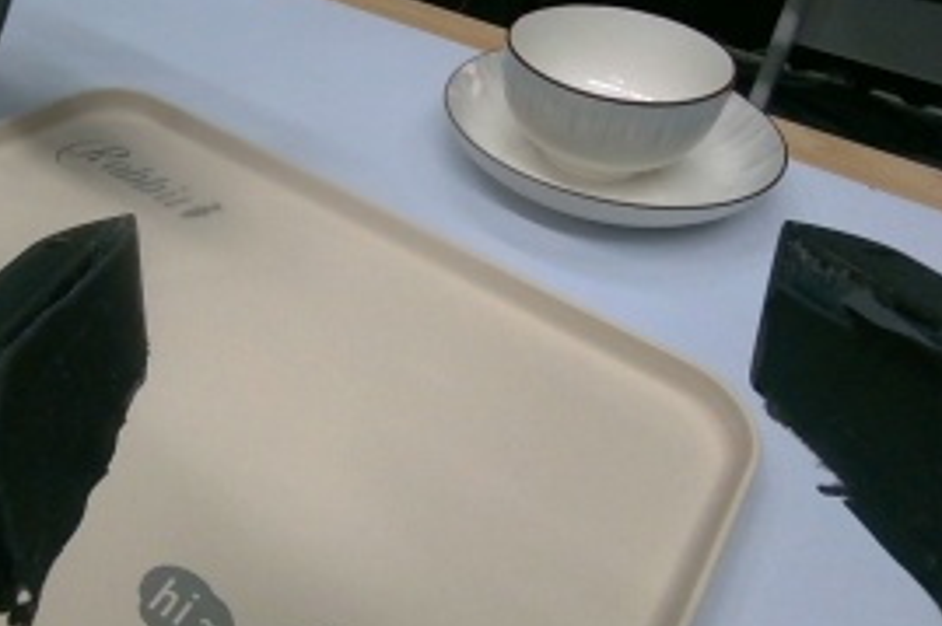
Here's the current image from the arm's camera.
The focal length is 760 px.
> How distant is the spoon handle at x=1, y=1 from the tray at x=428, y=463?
8.8 in.
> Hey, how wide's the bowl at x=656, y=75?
3.9 in.
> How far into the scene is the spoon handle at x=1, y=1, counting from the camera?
10.8 in.
